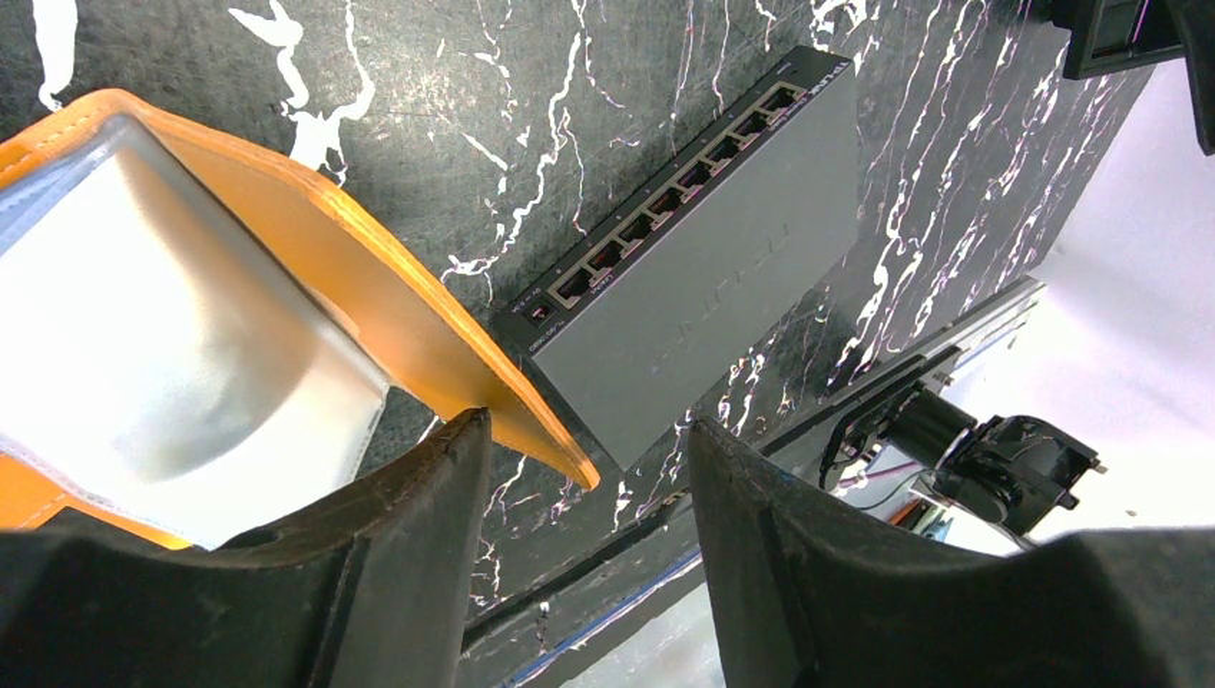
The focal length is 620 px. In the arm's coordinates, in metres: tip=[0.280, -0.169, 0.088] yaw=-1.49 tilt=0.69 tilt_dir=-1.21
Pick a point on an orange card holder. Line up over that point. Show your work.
Orange card holder: at (358, 273)
Going straight down, the gripper lands at: (443, 286)
Offset right in the image ≈ -0.035 m
Offset up in the image ≈ 0.042 m
Image right, in the arm's axes = (cos(yaw), sin(yaw)) = (cos(-1.49), sin(-1.49)) = (0.081, -0.997)
Image up, in the arm's axes = (-sin(yaw), cos(yaw)) = (0.997, 0.081)
Move = offset right × image right + offset up × image up = -0.035 × (0.081, -0.997) + 0.042 × (0.997, 0.081) = (0.039, 0.038) m
Goal = tip + move = (0.280, -0.169) + (0.039, 0.038) = (0.319, -0.131) m
Distance to move = √(0.039² + 0.038²) = 0.054 m
Lined up already (within 0.02 m)? 0.054 ≥ 0.02, so no
